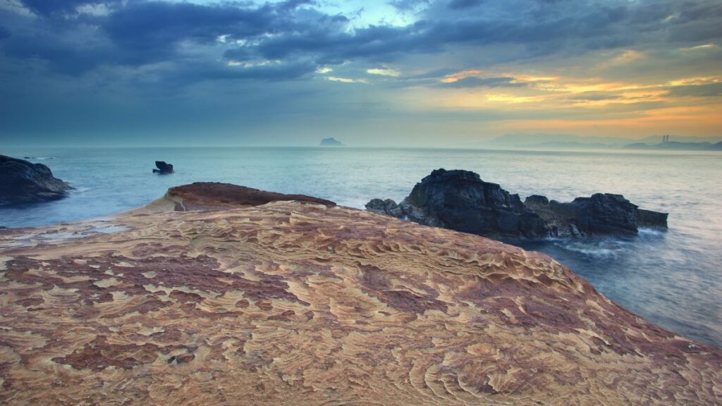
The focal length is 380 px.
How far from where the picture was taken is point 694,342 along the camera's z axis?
21.2 ft

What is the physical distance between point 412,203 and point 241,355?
2635 centimetres

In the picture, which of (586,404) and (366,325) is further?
(366,325)

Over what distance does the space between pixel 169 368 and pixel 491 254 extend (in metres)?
6.17

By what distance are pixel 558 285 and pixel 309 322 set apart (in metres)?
5.17

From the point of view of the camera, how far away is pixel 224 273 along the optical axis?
654 cm

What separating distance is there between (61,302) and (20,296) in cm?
59

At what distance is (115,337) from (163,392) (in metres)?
1.21

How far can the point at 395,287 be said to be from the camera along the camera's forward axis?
21.7ft

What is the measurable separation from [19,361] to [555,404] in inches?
226

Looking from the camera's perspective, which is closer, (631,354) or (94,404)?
(94,404)

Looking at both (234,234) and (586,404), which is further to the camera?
(234,234)

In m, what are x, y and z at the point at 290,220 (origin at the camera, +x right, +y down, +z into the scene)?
(-1.74, 0.42, 9.24)

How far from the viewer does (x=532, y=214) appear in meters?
27.0

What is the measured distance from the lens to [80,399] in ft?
11.6

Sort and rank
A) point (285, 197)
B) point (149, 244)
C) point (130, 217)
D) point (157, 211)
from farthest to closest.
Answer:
point (285, 197)
point (157, 211)
point (130, 217)
point (149, 244)

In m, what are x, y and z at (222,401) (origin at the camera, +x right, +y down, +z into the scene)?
(-1.36, 1.95, 3.70)

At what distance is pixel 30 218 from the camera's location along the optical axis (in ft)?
96.2

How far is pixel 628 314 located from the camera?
7367mm

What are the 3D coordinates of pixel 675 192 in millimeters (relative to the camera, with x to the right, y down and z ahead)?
(43314, -1504, 51906)

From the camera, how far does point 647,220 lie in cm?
2998

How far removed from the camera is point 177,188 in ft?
52.8

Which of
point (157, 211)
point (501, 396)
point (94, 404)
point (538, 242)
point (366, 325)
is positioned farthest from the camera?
point (538, 242)
